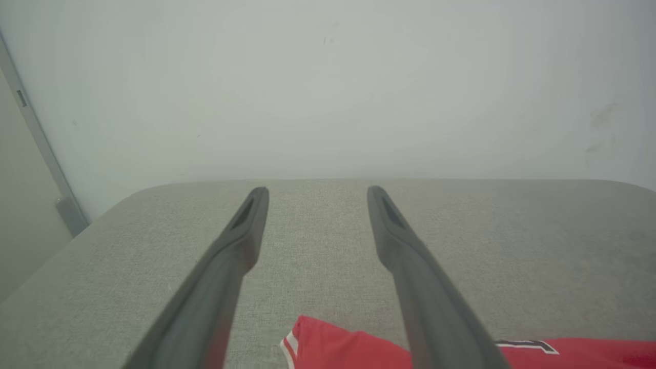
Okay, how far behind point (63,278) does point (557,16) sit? Roughly 0.244 metres.
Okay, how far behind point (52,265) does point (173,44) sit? Roughly 0.228 metres.
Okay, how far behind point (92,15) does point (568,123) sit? Roughly 0.130 metres.
